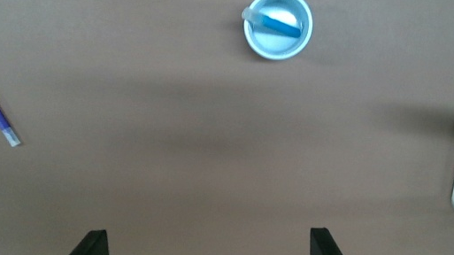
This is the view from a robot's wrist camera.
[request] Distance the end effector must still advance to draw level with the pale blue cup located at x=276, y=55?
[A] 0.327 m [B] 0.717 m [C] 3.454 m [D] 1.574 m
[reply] A
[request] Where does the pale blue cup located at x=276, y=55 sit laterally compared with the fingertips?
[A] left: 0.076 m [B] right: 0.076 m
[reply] B
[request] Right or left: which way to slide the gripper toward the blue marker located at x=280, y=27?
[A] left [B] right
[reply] B
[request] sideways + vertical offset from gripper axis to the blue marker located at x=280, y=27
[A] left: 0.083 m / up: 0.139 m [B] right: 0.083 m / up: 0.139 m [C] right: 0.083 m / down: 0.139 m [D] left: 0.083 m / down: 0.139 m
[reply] B
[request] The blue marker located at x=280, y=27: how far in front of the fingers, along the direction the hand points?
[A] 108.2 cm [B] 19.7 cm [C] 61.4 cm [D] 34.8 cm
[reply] D
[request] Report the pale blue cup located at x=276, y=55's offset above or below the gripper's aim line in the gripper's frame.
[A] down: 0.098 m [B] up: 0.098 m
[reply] B
